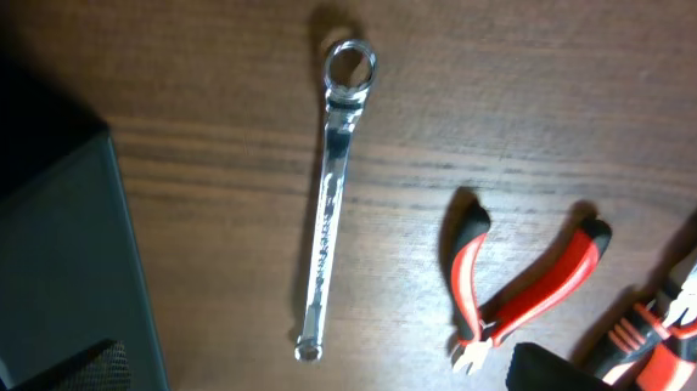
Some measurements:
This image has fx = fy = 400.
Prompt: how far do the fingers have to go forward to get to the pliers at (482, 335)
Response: 8.9 centimeters

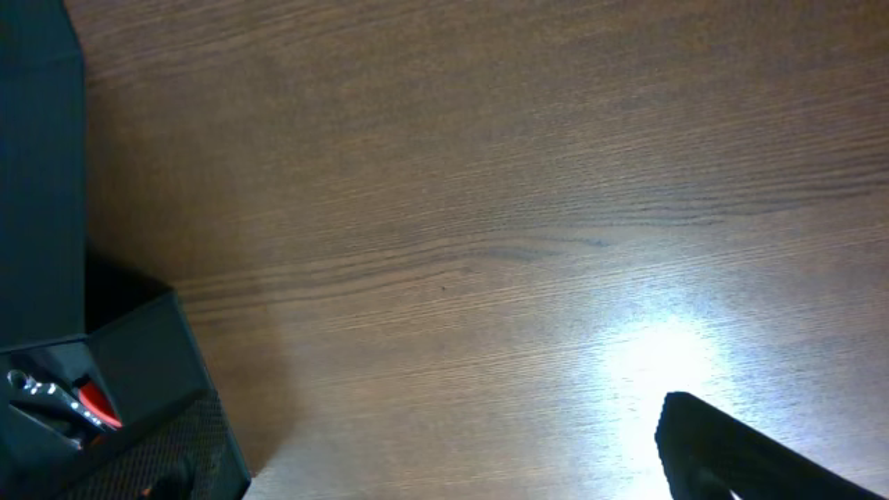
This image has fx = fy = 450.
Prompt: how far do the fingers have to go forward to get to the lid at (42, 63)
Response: 23.9 centimeters

